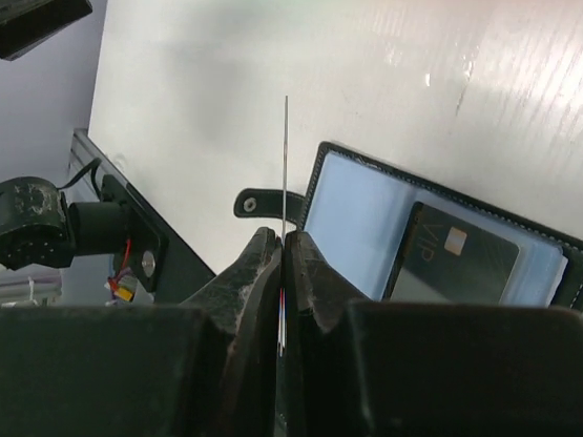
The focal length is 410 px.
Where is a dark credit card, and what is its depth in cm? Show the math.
Pixel: (464, 262)
Edges: (405, 238), (506, 281)
Size in pixels = sqrt((506 - 405)**2 + (281 - 238)**2) = 110 px
Actual size ~ 5.1 cm
Depth = focal length * actual size / size in pixels = 410 * 5.1 / 110 = 19.0 cm
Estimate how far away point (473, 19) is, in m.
0.197
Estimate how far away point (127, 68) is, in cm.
53.9
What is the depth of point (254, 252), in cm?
11.4
